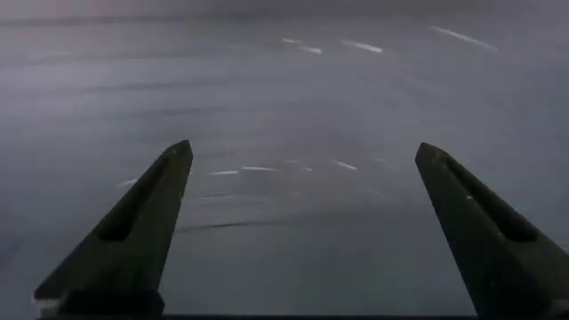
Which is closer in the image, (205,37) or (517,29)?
(205,37)

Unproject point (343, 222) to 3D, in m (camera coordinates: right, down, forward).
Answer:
(0.073, 0.072, 0.366)

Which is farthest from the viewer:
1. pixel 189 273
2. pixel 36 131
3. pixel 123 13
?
pixel 189 273

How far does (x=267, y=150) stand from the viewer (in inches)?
12.00

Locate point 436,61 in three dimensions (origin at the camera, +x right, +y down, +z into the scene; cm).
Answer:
(14.5, -9.9, 28.0)

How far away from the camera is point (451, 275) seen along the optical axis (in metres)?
0.309

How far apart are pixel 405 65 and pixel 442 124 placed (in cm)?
8.9

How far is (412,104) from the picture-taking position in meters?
0.302

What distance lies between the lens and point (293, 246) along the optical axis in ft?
1.118

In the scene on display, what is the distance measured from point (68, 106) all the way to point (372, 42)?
10.59 inches

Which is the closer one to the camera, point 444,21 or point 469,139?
point 444,21

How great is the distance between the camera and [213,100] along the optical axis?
266mm

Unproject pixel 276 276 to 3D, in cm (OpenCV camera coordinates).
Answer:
(-1.0, 12.0, 31.3)

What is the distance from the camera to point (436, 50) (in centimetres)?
27.3

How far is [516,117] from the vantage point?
33.0 centimetres

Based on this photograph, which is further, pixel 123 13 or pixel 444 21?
pixel 444 21

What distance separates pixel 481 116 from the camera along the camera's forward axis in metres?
0.322

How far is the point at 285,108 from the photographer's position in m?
0.283

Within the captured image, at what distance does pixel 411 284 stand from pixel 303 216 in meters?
0.135

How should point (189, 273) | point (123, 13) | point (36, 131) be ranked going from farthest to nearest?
point (189, 273), point (36, 131), point (123, 13)

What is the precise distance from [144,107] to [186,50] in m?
0.064

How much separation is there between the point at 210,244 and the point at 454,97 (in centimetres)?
31.0

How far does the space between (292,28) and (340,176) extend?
168 millimetres
